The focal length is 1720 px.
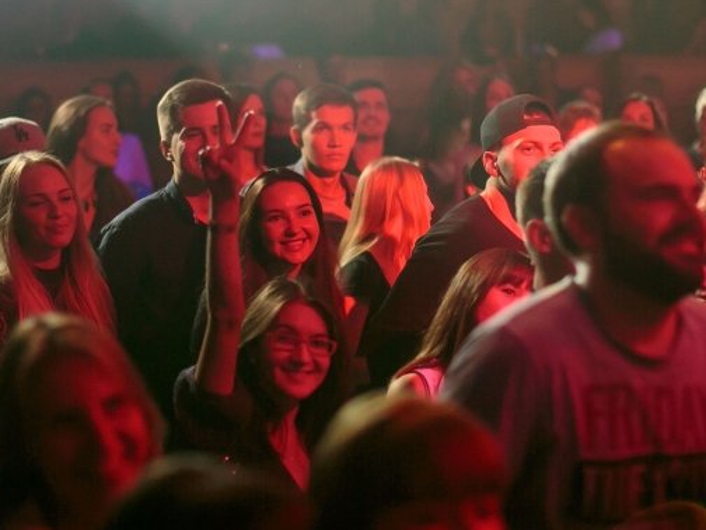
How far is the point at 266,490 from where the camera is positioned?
83.2 inches

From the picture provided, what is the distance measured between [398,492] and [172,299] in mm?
3213

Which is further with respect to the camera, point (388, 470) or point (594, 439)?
point (594, 439)

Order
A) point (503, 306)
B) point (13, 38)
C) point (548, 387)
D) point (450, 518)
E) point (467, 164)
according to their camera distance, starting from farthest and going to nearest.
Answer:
point (13, 38) > point (467, 164) > point (503, 306) > point (548, 387) > point (450, 518)

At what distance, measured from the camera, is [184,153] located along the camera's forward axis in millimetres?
5964

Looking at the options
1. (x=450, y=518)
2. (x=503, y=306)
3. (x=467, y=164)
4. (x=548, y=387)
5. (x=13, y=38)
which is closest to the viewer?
(x=450, y=518)

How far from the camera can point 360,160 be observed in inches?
365

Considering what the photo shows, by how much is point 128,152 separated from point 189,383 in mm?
5566

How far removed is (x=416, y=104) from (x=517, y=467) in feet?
35.4

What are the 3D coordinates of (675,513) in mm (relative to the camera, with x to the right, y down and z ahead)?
(596, 459, 3204)

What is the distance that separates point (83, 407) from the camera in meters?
2.82

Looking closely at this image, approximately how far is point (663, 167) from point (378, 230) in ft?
10.5

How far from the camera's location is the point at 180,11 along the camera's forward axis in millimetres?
14603

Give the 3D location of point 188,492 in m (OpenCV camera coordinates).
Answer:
(-0.20, 0.28, 2.08)

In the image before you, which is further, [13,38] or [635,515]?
[13,38]

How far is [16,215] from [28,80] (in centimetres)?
785

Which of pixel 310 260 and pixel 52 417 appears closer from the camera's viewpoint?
pixel 52 417

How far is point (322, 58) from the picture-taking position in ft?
42.5

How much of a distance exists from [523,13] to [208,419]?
1205 cm

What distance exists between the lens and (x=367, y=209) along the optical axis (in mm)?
6422

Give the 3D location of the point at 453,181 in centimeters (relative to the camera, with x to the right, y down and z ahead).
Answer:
(60, -50, 1023)

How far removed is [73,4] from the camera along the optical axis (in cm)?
1431

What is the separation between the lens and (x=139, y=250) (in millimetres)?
5692
